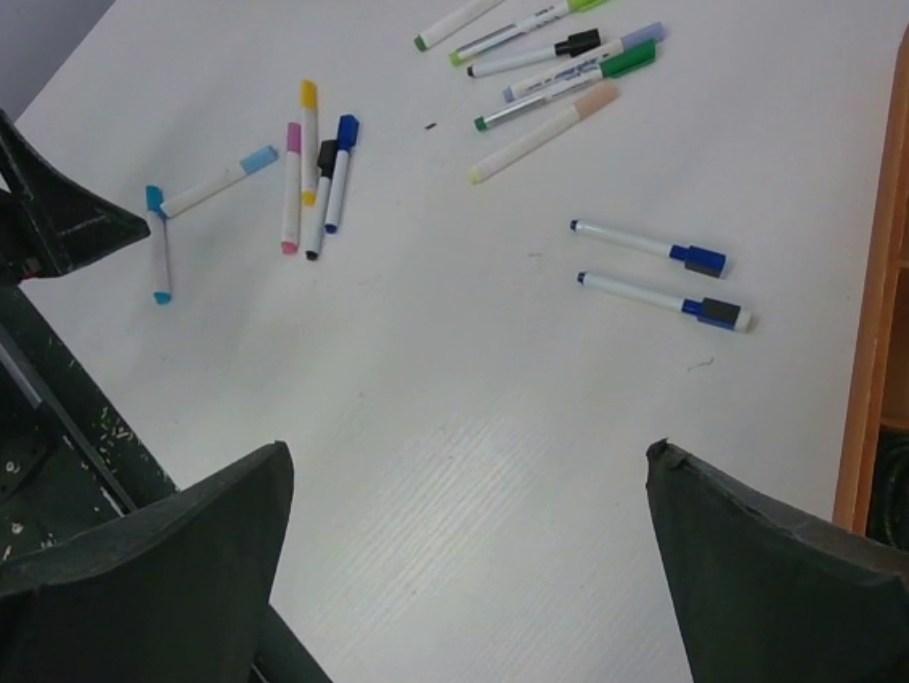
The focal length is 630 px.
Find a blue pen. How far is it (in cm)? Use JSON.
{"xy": [697, 259], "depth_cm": 39.1}
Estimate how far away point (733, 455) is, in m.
0.366
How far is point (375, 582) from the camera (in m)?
0.414
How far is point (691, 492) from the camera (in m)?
0.119
